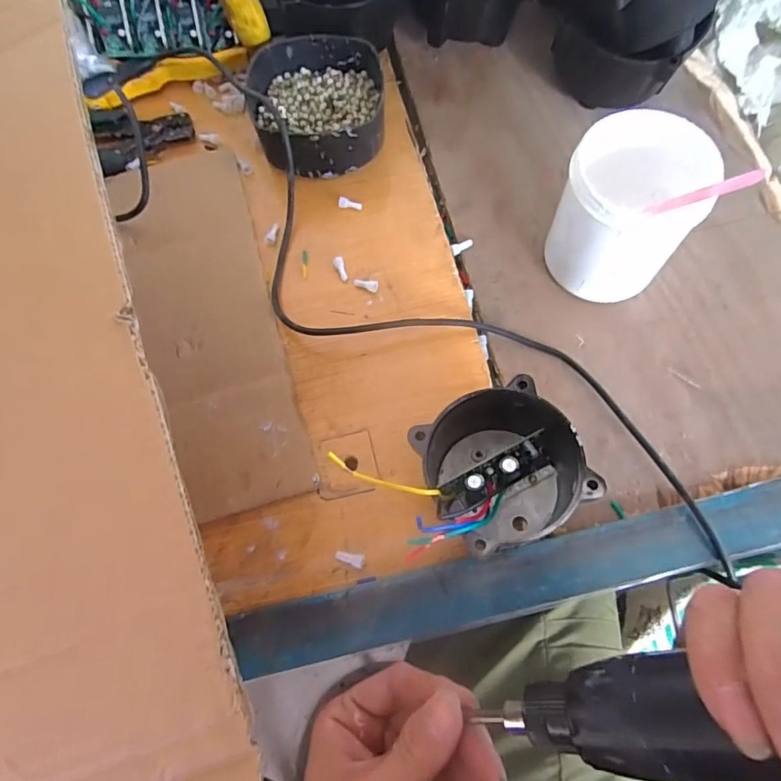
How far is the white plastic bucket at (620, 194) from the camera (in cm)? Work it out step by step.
Edges: (692, 122), (555, 281)
Actual size ~ 15.8 cm
Size in pixels = sqrt((692 - 555)**2 + (281 - 122)**2) = 210 px
Focal length ~ 500 px
Depth = focal length * actual size / size in pixels = 500 * 15.8 / 210 = 37.6 cm
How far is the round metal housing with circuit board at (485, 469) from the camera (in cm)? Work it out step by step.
Edges: (435, 512), (577, 431)
Actual size ~ 10.7 cm
Size in pixels = sqrt((577 - 435)**2 + (512 - 431)**2) = 163 px
Depth = focal length * actual size / size in pixels = 500 * 10.7 / 163 = 32.8 cm
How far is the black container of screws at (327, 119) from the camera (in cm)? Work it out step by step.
Edges: (314, 35), (315, 179)
Actual size ~ 13.1 cm
Size in pixels = sqrt((315 - 314)**2 + (179 - 35)**2) = 144 px
Depth = focal length * actual size / size in pixels = 500 * 13.1 / 144 = 45.5 cm
